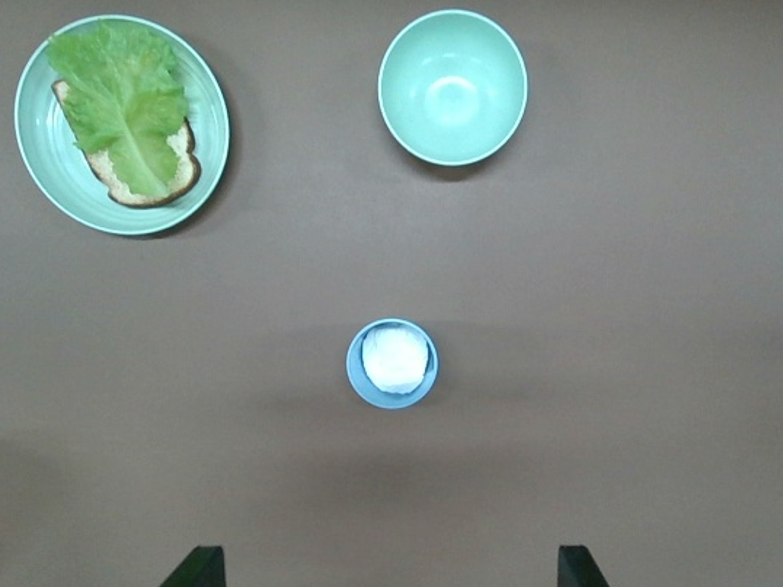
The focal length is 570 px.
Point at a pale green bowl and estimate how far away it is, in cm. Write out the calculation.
Location: (451, 72)
Opposite edges: (399, 141), (507, 33)
Span in the image = √((507 - 399)² + (141 - 33)²) = 153 px
Real span ≈ 13.7 cm
Depth = focal length × real span / span in the image = 570 × 13.7 / 153 = 51.0 cm
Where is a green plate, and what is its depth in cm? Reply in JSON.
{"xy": [57, 166], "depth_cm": 54.1}
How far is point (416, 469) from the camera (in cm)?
60.5
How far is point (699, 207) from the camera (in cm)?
57.3
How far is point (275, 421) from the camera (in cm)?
59.4
